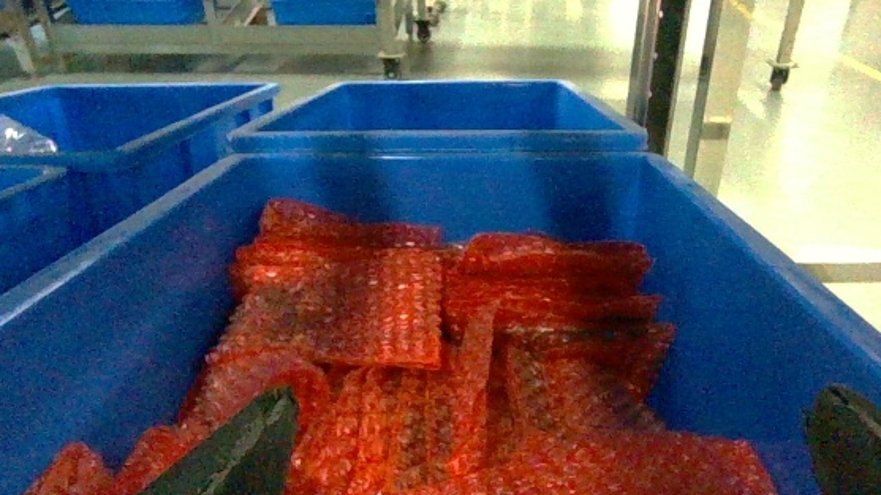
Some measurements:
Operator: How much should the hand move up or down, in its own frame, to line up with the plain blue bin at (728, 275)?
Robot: down: 0.107 m
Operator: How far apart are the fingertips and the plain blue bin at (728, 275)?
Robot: approx 0.267 m
